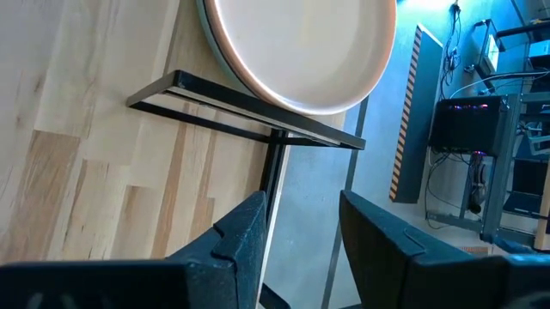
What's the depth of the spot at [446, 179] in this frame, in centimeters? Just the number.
270.1
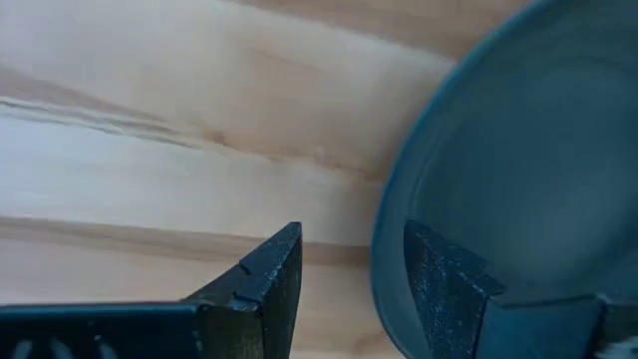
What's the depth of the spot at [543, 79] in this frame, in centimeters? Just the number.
13.7
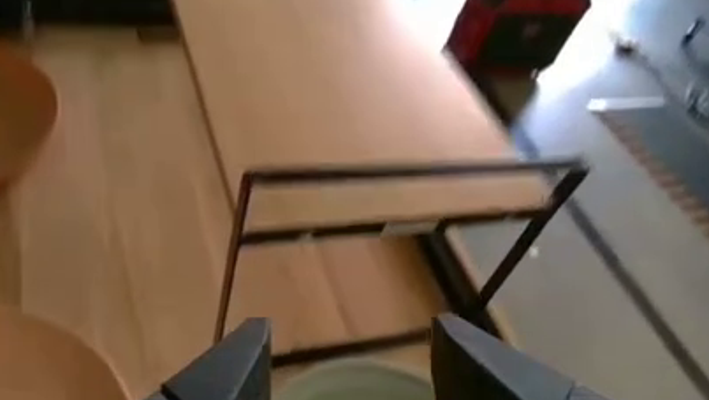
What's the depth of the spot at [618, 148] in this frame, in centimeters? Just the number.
244.8
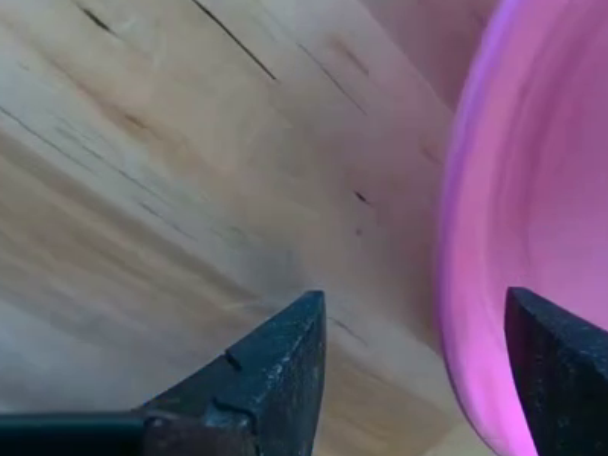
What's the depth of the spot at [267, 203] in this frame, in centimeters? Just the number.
10.9
